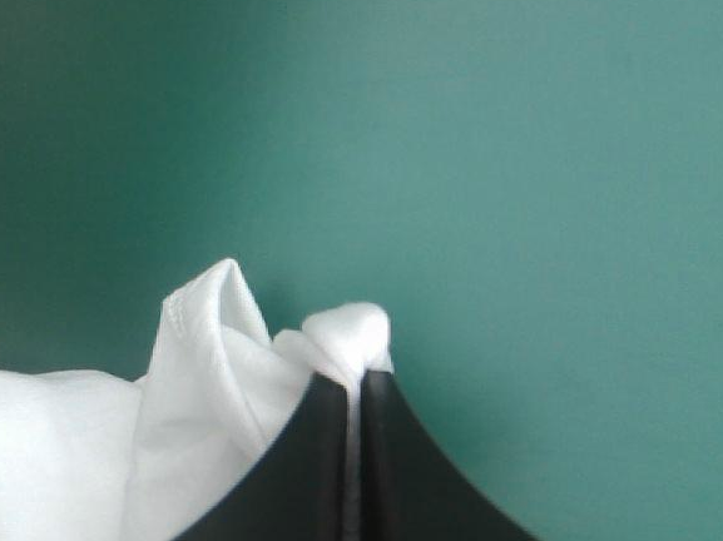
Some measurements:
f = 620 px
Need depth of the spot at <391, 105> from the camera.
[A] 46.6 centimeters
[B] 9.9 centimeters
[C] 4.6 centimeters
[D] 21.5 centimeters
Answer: [D]
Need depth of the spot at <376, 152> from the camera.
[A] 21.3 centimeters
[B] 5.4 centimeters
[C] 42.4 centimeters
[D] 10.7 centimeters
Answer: [A]
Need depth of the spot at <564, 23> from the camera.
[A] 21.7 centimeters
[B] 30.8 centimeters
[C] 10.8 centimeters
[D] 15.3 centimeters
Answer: [A]
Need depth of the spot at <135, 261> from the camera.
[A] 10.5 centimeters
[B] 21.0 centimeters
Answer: [B]
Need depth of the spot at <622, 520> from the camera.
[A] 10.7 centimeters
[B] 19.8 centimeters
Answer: [B]
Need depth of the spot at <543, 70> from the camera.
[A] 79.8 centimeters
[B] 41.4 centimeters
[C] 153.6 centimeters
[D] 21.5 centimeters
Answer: [D]
